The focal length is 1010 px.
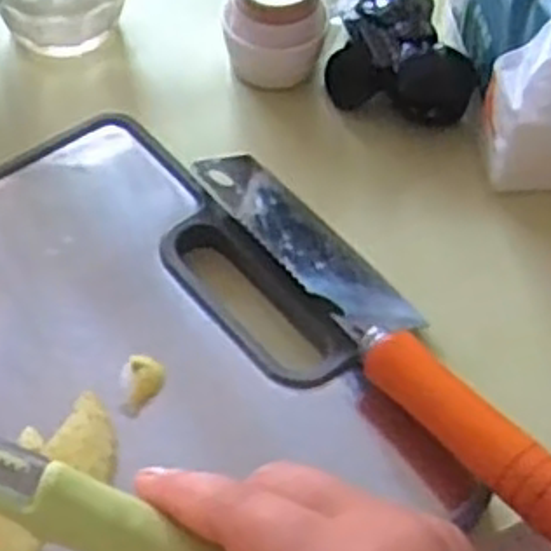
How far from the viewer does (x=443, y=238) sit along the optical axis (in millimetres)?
446

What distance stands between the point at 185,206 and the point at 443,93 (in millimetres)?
144

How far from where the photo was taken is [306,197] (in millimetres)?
460

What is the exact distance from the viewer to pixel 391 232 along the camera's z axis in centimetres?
44.6

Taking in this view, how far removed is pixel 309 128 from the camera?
1.614 ft

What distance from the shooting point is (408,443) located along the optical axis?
1.249ft

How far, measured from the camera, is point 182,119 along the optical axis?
49.2 cm

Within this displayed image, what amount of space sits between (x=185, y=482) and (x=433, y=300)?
0.16 m

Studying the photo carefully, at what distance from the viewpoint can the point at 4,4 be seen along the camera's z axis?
481 millimetres

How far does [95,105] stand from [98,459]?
0.669ft

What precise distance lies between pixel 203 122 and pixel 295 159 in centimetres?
5.1

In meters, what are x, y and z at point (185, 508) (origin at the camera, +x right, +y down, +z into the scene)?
(-0.027, 0.069, 0.299)

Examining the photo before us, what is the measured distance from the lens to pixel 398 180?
0.47 meters

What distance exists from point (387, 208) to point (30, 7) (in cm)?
19.8

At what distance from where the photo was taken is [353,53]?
1.620 feet

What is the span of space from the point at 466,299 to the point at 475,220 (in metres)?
0.04

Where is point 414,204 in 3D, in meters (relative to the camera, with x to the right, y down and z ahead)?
(0.063, -0.032, 0.459)

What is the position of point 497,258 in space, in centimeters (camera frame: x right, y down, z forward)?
(9.7, -0.7, 44.1)
